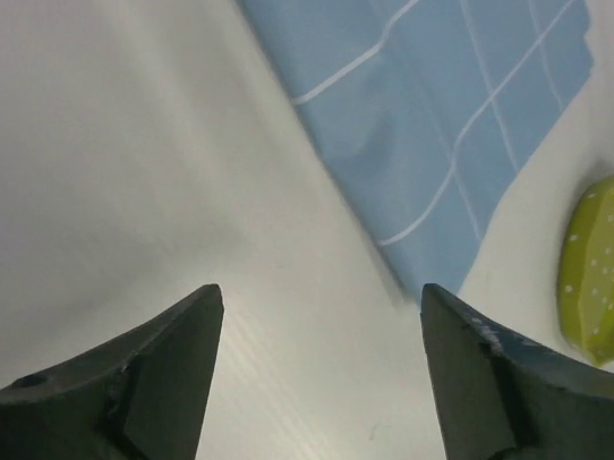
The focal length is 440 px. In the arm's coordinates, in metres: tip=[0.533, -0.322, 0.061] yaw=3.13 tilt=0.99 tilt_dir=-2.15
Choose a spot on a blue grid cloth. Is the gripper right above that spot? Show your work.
Blue grid cloth: pixel (429, 74)
Where the gripper would land: (247, 270)
Offset right in the picture ≈ 0.118 m
Offset up in the picture ≈ 0.098 m
Picture right, in the arm's axes = (cos(yaw), sin(yaw)) = (cos(3.13), sin(3.13)) = (-1.000, 0.012)
Picture up, in the arm's axes = (-sin(yaw), cos(yaw)) = (-0.012, -1.000)
Move = offset right × picture right + offset up × picture up = 0.118 × (-1.000, 0.012) + 0.098 × (-0.012, -1.000) = (-0.119, -0.097) m
New position = tip + move = (0.533, -0.322) + (-0.119, -0.097) = (0.414, -0.419) m
Distance to move = √((-0.119)² + (-0.097)²) = 0.154 m
Lined up (within 0.02 m)? 0.154 ≥ 0.02, so no
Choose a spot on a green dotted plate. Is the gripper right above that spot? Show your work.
Green dotted plate: pixel (604, 261)
Where the gripper would land: (247, 270)
Offset right in the picture ≈ 0.406 m
Offset up in the picture ≈ -0.039 m (measured parallel to the ground, though from here the point appears above the landing spot)
Picture right, in the arm's axes = (cos(yaw), sin(yaw)) = (cos(3.13), sin(3.13)) = (-1.000, 0.012)
Picture up, in the arm's axes = (-sin(yaw), cos(yaw)) = (-0.012, -1.000)
Move = offset right × picture right + offset up × picture up = 0.406 × (-1.000, 0.012) + (-0.039) × (-0.012, -1.000) = (-0.406, 0.044) m
New position = tip + move = (0.533, -0.322) + (-0.406, 0.044) = (0.127, -0.278) m
Distance to move = √((-0.406)² + 0.044²) = 0.408 m
Lined up (within 0.02 m)? 0.408 ≥ 0.02, so no
